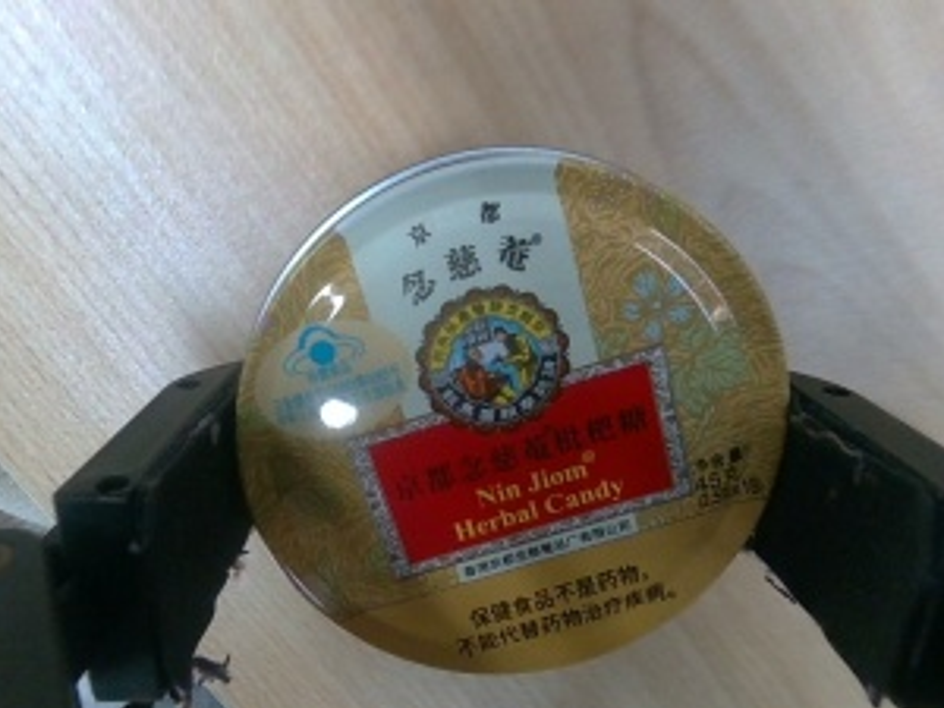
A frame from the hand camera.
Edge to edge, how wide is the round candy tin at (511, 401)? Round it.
Best guess: 7 cm.
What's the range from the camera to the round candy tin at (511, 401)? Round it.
Approximately 8 cm.
